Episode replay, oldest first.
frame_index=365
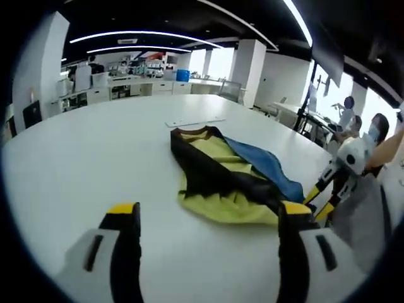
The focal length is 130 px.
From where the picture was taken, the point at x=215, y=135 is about 1.5ft away.
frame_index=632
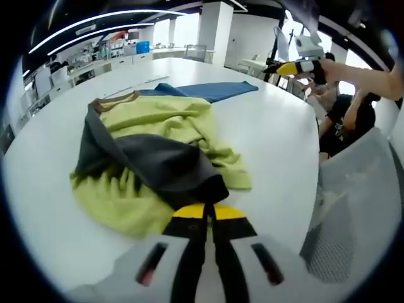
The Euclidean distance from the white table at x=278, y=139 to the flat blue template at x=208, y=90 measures 0.8ft.
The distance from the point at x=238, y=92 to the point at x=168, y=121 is 1.0ft.
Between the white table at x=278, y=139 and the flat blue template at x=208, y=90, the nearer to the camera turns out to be the white table.
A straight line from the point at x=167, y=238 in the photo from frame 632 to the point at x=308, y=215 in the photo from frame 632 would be 0.6ft long.
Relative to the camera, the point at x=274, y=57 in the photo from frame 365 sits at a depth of 12.8ft.
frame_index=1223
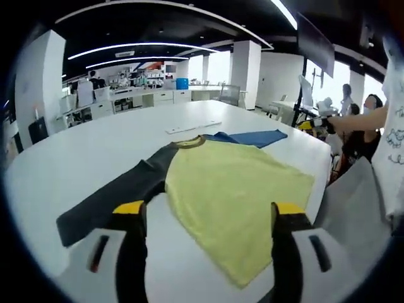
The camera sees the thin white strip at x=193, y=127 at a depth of 2.0ft.
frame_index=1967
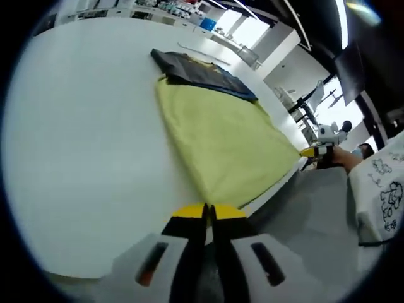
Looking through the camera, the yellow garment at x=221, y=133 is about 0.7ft away.
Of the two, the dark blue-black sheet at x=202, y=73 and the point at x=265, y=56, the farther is the point at x=265, y=56.
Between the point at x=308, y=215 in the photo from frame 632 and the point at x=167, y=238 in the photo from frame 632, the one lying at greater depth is the point at x=308, y=215 in the photo from frame 632.
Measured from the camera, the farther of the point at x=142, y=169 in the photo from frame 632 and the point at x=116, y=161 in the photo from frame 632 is the point at x=116, y=161 in the photo from frame 632.
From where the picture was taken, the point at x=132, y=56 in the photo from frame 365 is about 14.5ft away.
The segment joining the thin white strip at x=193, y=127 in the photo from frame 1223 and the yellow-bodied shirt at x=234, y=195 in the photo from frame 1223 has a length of 1.4ft.
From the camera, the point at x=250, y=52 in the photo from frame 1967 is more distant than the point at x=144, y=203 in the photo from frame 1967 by 7.5ft.
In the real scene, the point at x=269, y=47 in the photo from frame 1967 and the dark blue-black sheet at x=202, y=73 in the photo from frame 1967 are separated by 15.2ft, point to point.
